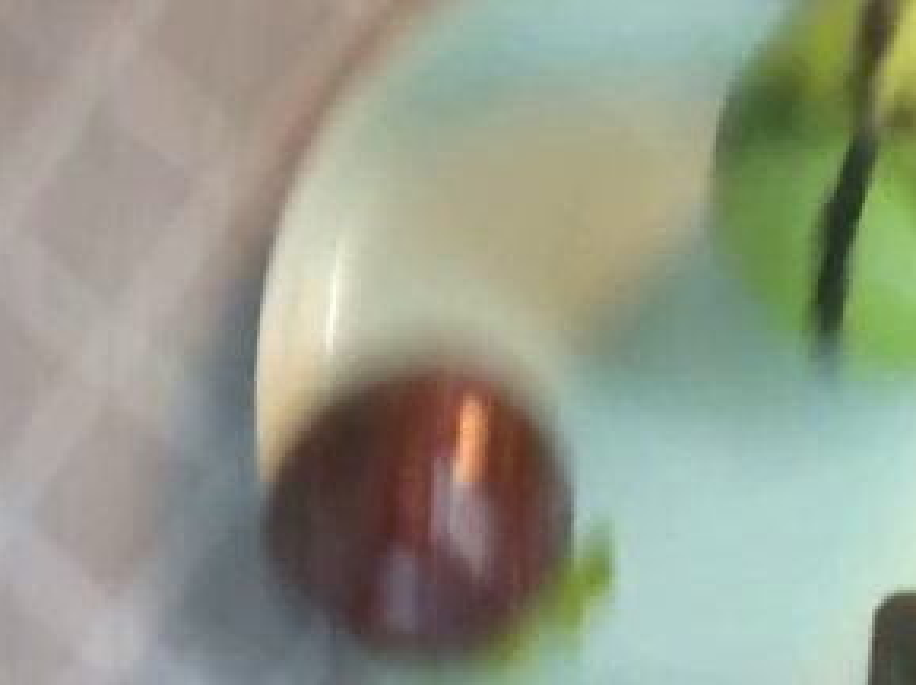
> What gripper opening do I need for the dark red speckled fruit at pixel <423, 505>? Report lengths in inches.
roughly 2.4 in
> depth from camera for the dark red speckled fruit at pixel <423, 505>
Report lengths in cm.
The dark red speckled fruit at pixel <423, 505> sits about 41.4 cm away.
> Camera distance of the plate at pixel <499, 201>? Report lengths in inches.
I'd estimate 17.9 in.
